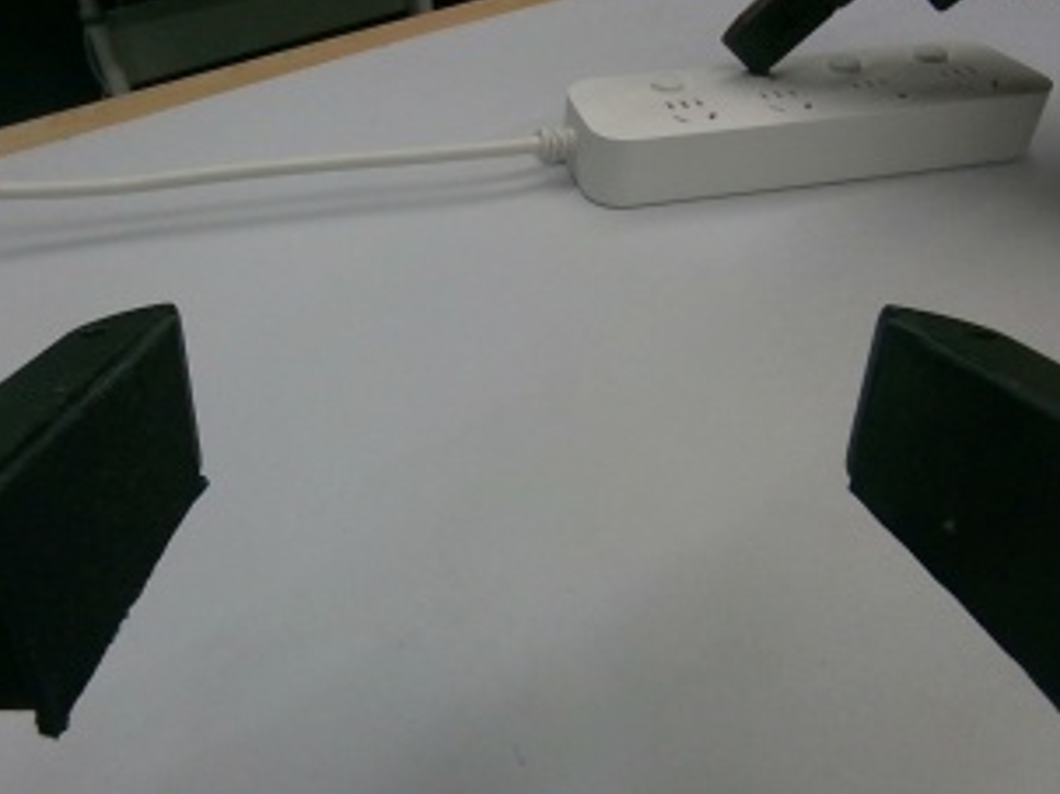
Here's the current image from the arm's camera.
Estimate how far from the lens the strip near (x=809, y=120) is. 31.2cm, roughly.
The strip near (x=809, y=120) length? 20.1cm or so.
